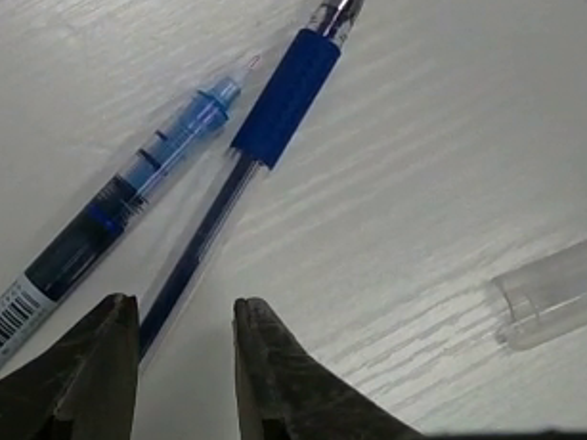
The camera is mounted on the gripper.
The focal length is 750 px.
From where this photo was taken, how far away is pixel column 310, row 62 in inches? 6.2
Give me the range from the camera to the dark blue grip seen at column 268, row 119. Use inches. 6.2
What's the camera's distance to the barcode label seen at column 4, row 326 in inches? 5.7
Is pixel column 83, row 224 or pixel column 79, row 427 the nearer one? pixel column 79, row 427
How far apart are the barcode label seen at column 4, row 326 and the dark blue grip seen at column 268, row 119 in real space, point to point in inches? 2.7
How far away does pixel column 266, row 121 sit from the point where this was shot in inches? 6.2
